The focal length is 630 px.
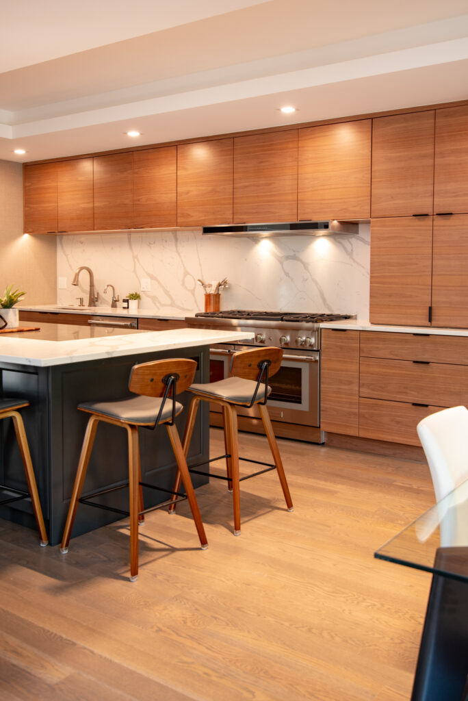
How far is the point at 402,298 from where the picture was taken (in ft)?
13.8

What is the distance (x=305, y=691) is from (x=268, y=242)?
3915 millimetres

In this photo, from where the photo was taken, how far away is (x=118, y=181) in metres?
5.70

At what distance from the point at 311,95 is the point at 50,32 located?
1.66 meters

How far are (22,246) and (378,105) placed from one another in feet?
13.1

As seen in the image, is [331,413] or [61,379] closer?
[61,379]

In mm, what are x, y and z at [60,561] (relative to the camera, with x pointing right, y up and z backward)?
(-734, -890, -2654)

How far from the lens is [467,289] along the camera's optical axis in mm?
3961

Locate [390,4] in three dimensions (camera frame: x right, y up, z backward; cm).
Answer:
(80, 176, -320)

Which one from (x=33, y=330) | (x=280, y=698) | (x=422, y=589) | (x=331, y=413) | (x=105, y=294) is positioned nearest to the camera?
(x=280, y=698)

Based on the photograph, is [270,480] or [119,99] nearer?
[270,480]

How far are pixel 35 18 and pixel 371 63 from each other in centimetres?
181

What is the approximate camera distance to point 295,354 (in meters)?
4.53

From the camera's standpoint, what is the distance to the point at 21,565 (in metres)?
2.61

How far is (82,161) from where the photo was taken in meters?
5.97

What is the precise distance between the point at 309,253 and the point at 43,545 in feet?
10.4

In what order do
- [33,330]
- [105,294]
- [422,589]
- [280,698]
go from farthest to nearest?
[105,294] > [33,330] > [422,589] > [280,698]

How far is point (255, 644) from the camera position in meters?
2.07

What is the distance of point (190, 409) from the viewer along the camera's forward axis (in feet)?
10.5

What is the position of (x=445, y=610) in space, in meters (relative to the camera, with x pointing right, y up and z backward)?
(0.49, -0.60, -1.45)

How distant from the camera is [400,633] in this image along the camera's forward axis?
215 centimetres

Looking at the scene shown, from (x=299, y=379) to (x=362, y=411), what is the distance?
0.51m

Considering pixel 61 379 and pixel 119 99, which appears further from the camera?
pixel 119 99
